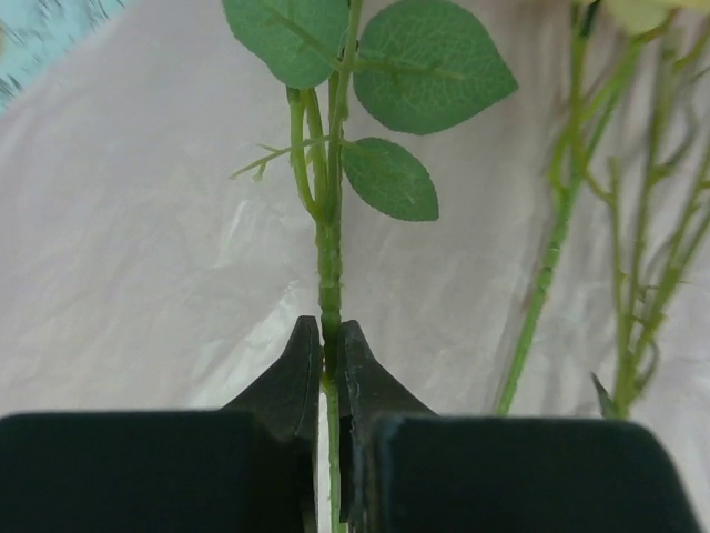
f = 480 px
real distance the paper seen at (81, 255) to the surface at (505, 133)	213 millimetres
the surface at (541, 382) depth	207 millimetres
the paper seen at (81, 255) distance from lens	241 millimetres
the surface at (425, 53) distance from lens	117 millimetres
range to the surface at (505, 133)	205 millimetres
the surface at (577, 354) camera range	204 millimetres
